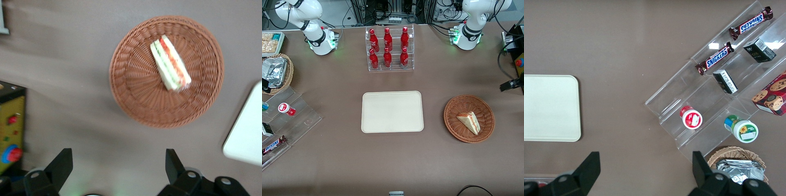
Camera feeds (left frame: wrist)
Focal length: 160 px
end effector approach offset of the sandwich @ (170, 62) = 8.6 in
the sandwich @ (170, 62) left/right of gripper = Right
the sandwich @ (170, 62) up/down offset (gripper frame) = Up: 4.0 in
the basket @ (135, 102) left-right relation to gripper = Right
